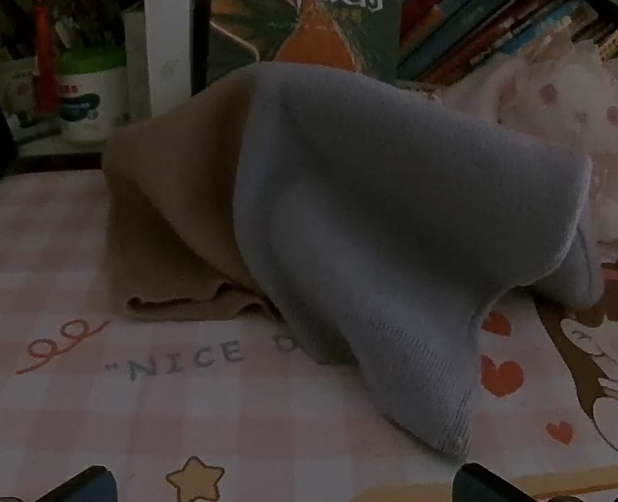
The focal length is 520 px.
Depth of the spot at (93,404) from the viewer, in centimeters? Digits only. 24.0
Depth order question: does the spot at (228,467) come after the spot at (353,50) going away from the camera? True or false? False.
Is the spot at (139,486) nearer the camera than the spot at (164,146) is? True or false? True.
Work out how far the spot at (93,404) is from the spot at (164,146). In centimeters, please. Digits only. 15.9
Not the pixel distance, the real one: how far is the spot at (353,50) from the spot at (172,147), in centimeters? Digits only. 18.6
